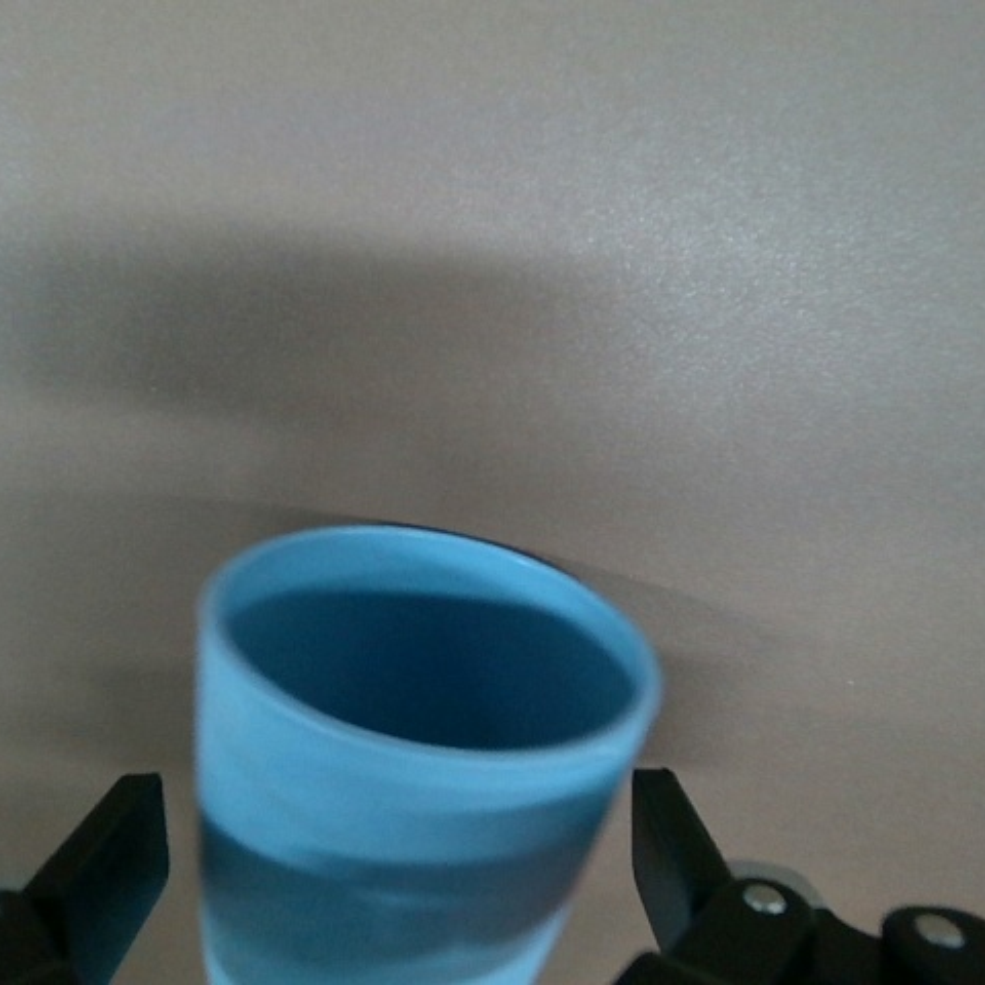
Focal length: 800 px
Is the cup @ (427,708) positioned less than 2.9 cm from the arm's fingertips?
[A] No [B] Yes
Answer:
[B] Yes
